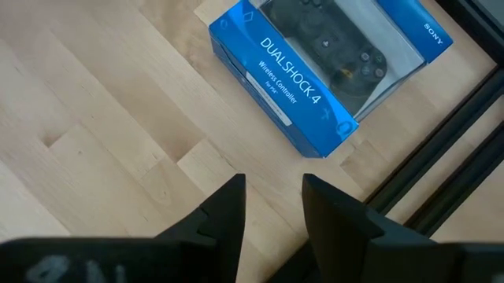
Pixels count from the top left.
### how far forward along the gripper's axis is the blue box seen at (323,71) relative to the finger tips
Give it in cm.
About 17.3 centimeters, forward only.

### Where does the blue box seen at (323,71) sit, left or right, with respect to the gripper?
The answer is right.

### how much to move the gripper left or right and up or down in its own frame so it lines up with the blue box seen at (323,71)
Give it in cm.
It's 6.2 centimeters right and 3.2 centimeters up.

